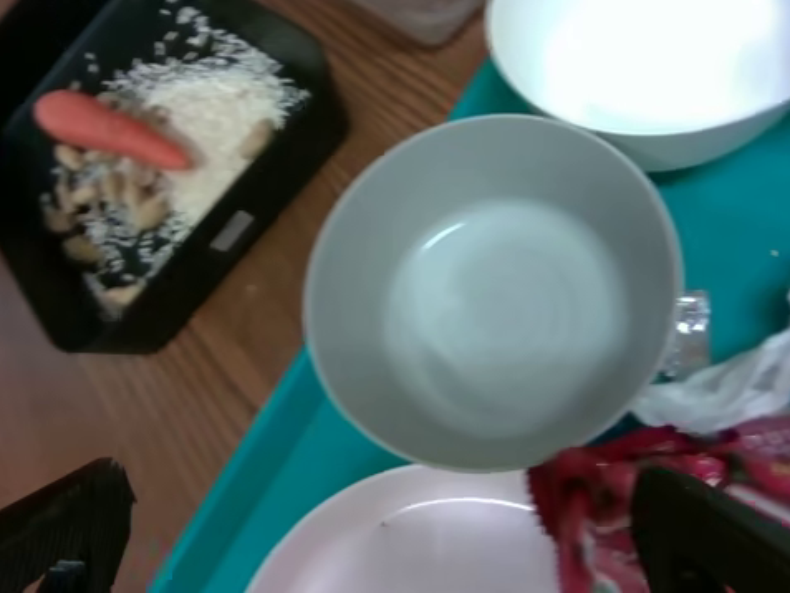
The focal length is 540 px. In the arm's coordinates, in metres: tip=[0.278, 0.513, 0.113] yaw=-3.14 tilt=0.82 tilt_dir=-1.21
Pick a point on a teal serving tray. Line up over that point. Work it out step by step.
Teal serving tray: pixel (765, 204)
Where the gripper would land: (482, 482)
Error right in the picture ≈ 0.104 m
Error up in the picture ≈ 0.094 m
Picture right, in the arm's axes = (cos(yaw), sin(yaw)) = (cos(-3.14), sin(-3.14)) = (-1.000, -0.002)
Picture up, in the arm's axes = (-sin(yaw), cos(yaw)) = (0.002, -1.000)
Move = error right × picture right + error up × picture up = 0.104 × (-1.000, -0.002) + 0.094 × (0.002, -1.000) = (-0.104, -0.094) m
New position = tip + move = (0.278, 0.513) + (-0.104, -0.094) = (0.174, 0.419) m
Length of the move = √((-0.104)² + (-0.094)²) = 0.140 m
Already lined up (within 0.02 m)? 0.140 ≥ 0.02, so no
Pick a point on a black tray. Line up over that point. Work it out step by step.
Black tray: pixel (25, 63)
Where the gripper would land: (482, 482)
Error right in the picture ≈ -0.309 m
Error up in the picture ≈ 0.273 m
Picture right, in the arm's axes = (cos(yaw), sin(yaw)) = (cos(-3.14), sin(-3.14)) = (-1.000, -0.002)
Picture up, in the arm's axes = (-sin(yaw), cos(yaw)) = (0.002, -1.000)
Move = error right × picture right + error up × picture up = -0.309 × (-1.000, -0.002) + 0.273 × (0.002, -1.000) = (0.310, -0.272) m
New position = tip + move = (0.278, 0.513) + (0.310, -0.272) = (0.588, 0.241) m
Length of the move = √(0.310² + (-0.272)²) = 0.412 m
Already lined up (within 0.02 m)? 0.412 ≥ 0.02, so no
